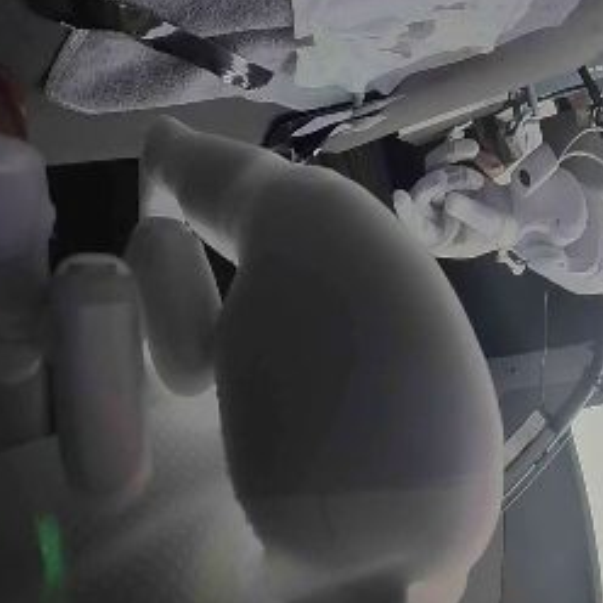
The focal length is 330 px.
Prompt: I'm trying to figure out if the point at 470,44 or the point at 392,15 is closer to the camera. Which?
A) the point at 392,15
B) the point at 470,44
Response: A)

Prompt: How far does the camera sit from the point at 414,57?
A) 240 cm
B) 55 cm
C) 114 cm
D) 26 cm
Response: D)

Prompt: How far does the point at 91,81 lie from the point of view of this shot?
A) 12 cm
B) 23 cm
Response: A)

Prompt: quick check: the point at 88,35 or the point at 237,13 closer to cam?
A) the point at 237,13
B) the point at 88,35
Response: B)

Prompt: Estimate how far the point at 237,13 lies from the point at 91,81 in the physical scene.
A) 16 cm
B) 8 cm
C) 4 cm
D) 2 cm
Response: B)

